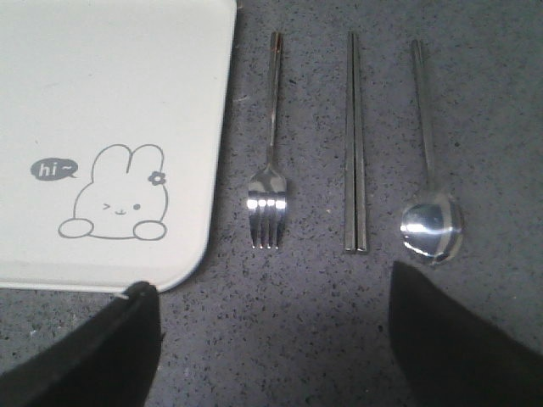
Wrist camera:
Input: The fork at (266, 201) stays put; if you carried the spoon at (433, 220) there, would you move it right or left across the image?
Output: left
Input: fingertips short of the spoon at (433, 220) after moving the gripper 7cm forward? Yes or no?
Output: yes
